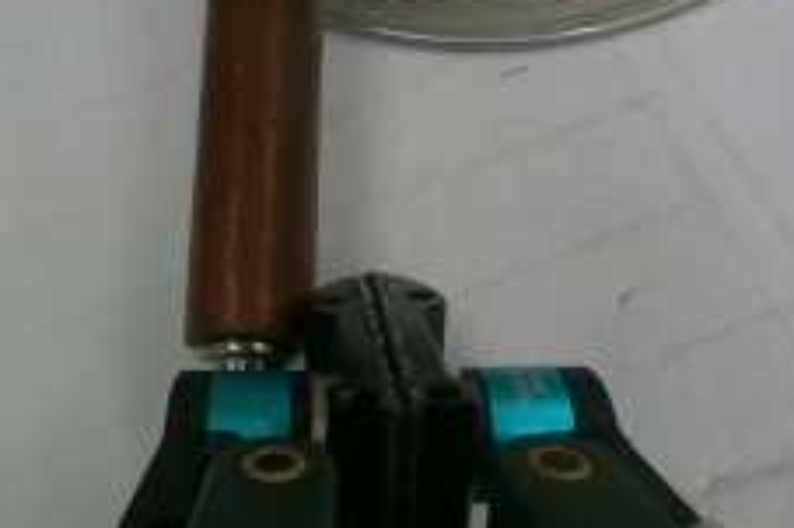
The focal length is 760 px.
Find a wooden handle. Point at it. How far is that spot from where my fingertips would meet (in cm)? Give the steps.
Where the fingertips would meet: pixel (349, 358), depth ≈ 11.2 cm
Wooden handle: pixel (257, 124), depth ≈ 10.2 cm
Ahead = object depth - fingertip depth = 10.2 - 11.2 = -1.0 cm
Right of the fingertips ≈ -1.3 cm
Down from the fingertips ≈ -3.2 cm
Straight-line distance = √(ahead² + right² + down²) = √((-1.0)² + (-1.3)² + (-3.2)²) = 3.6 cm
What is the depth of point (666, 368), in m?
0.110
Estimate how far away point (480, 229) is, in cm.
12.1
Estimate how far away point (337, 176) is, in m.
0.127
